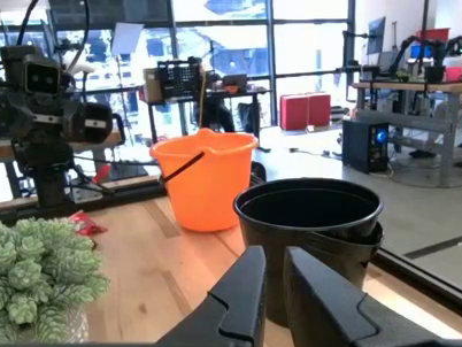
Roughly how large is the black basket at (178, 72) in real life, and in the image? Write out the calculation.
Real size ≈ 35.5 cm
Edge pixels: (161, 79), (200, 76)
Size in the image = √((200 − 161)² + (79 − 76)²) = 39 px
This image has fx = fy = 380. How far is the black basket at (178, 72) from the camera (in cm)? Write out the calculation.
Depth = focal length × real size ÷ size in the image = 380 × 35.5 ÷ 39 = 345.9 cm
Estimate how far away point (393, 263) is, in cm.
44.7
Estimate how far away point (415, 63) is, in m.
2.410
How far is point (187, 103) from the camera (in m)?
3.501
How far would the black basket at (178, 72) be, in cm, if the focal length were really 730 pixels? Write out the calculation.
Depth = focal length × real size ÷ size in the image = 730 × 35.5 ÷ 39 = 664.5 cm
